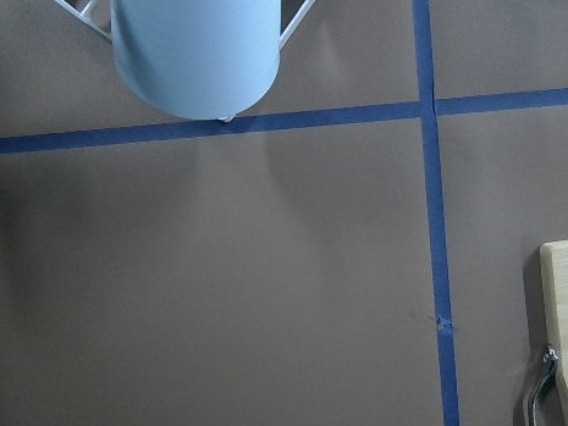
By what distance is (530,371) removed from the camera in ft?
1.111

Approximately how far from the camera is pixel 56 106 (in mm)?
358

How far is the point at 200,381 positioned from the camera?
355mm

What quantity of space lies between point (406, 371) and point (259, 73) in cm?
20.7

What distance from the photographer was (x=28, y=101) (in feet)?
1.178

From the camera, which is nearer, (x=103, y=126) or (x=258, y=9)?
(x=258, y=9)

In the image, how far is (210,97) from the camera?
23.9cm

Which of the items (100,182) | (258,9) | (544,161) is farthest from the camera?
(100,182)

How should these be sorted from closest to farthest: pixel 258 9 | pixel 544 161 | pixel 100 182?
pixel 258 9, pixel 544 161, pixel 100 182

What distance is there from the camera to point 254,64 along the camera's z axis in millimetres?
235

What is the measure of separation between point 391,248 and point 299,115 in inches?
3.88

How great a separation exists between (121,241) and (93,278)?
0.096ft

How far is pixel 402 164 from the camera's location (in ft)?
1.123

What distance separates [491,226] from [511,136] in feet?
0.184

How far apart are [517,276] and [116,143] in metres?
0.258

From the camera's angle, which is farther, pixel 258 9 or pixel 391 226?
pixel 391 226

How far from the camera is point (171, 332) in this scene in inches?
14.01

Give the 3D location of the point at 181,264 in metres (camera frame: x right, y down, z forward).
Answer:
(-0.063, 0.032, 0.354)

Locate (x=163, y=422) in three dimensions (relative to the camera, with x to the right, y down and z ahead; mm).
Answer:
(-75, 131, 358)

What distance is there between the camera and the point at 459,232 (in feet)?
1.117

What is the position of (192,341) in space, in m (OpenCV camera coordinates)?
(-0.056, 0.079, 0.355)

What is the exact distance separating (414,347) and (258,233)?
0.119 m
